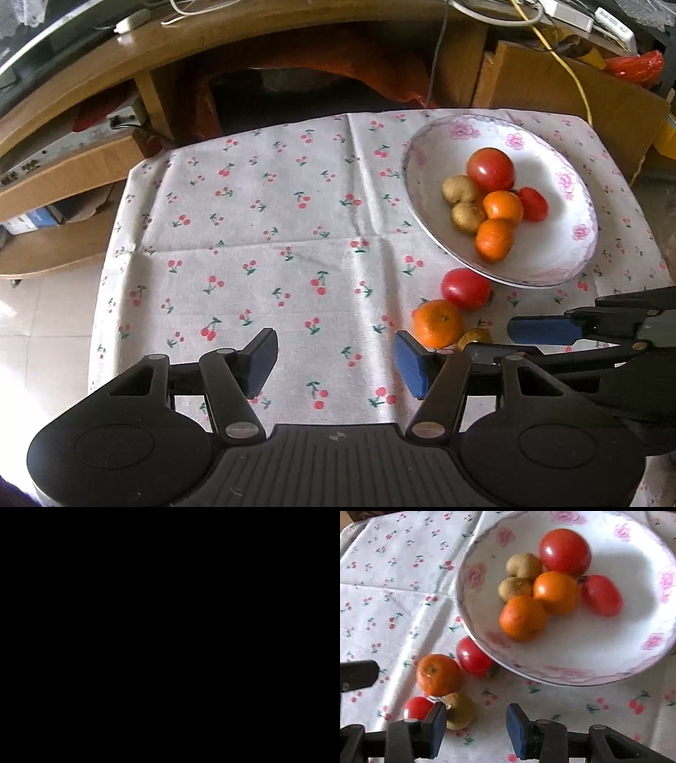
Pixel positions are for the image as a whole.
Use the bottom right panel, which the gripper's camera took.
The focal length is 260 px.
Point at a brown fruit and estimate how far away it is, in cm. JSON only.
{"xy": [461, 710], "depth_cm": 16.6}
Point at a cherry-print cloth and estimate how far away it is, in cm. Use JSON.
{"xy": [390, 575], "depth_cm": 27.6}
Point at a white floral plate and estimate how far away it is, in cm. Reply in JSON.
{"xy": [646, 651], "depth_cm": 14.1}
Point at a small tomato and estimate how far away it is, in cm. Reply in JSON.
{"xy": [417, 708], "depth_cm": 17.3}
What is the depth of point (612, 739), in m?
0.076
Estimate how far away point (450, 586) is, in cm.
24.3
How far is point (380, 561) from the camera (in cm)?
29.5
